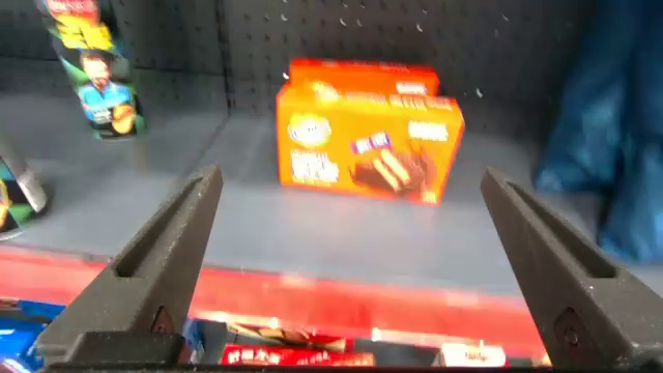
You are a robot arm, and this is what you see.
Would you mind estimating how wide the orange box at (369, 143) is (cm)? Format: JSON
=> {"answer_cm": 11.5}
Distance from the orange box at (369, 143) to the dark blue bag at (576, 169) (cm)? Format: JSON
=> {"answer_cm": 25.0}
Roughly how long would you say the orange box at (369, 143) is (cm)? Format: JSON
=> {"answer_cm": 19.0}
